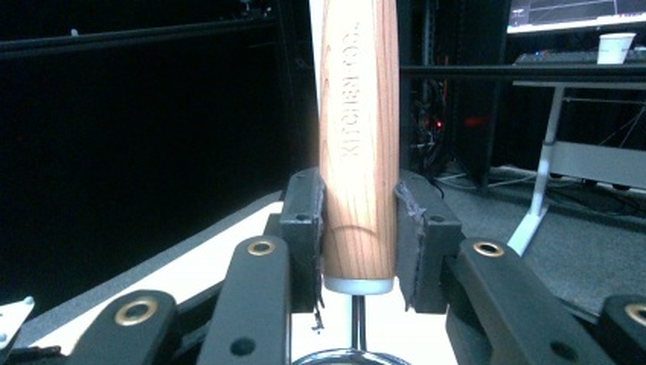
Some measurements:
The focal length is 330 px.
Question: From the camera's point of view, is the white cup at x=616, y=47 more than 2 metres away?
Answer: no

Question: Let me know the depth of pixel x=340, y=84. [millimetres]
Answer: about 93 millimetres

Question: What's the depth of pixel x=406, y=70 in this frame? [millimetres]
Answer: about 1097 millimetres

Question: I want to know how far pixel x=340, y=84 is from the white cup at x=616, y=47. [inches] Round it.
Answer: about 47 inches

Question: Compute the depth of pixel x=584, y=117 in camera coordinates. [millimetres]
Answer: about 1545 millimetres

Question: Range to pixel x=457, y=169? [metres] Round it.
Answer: about 2.09 metres

